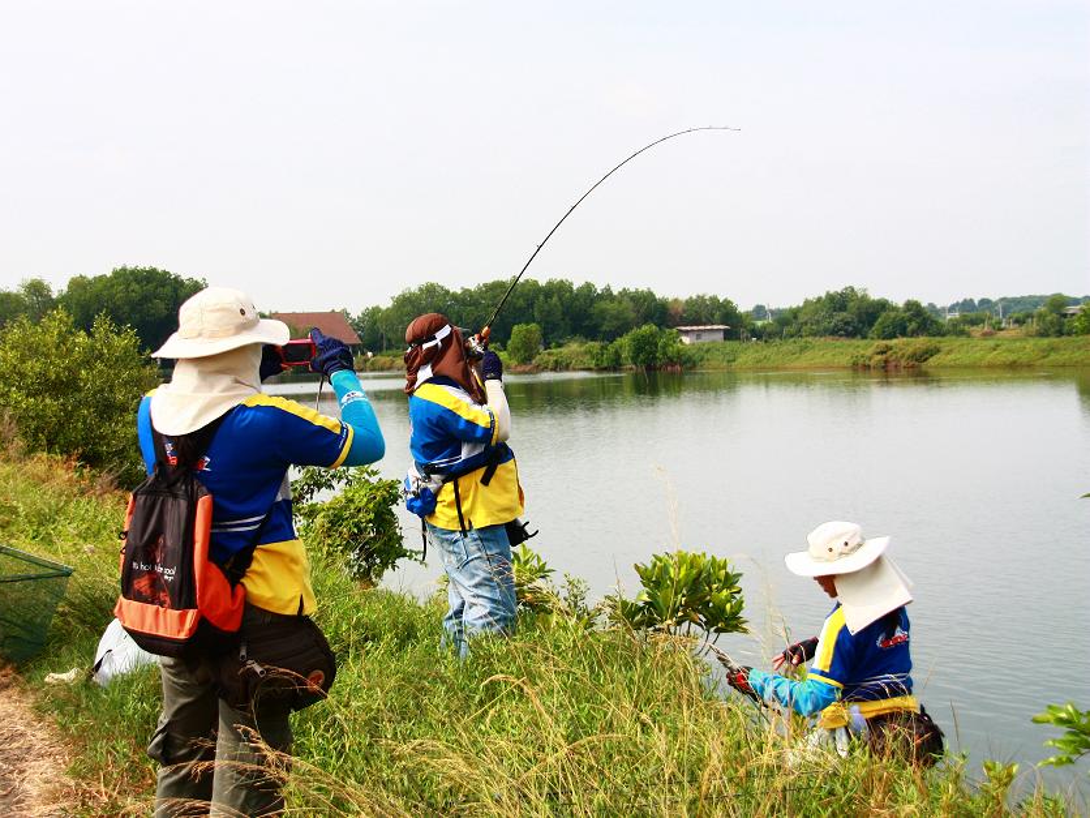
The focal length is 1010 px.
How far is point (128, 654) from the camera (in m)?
4.398
